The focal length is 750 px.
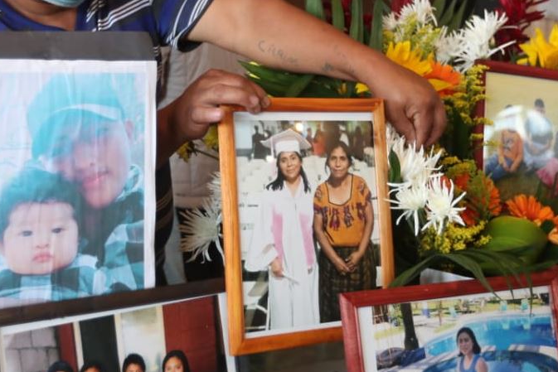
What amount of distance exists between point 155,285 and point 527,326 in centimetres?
42

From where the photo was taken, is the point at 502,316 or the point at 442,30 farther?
the point at 442,30

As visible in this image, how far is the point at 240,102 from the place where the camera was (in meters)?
0.77

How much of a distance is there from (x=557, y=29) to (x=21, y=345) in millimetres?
1001

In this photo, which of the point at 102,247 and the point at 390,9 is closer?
the point at 102,247

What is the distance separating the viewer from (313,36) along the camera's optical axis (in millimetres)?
889

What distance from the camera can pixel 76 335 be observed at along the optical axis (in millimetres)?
691

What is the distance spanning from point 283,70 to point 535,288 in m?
0.38

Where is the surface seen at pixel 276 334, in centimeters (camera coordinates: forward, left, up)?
(80, 0, -16)

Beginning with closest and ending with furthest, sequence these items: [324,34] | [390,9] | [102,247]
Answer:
[102,247]
[324,34]
[390,9]

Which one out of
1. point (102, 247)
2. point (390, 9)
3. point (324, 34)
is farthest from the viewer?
point (390, 9)

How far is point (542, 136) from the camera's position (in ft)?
3.60

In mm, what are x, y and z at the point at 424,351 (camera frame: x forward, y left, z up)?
(808, -150, -172)

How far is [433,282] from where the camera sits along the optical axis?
2.93 feet

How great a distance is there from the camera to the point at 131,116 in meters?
0.75

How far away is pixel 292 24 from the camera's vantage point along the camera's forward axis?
2.93 ft

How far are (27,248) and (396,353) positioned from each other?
1.27 ft

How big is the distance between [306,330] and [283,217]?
0.41 feet

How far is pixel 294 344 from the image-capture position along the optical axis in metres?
0.81

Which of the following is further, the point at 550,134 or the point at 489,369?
the point at 550,134

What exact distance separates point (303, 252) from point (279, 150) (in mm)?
115

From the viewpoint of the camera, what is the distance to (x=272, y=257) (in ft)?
2.66

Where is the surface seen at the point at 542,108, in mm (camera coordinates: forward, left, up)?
(1100, -368, 110)
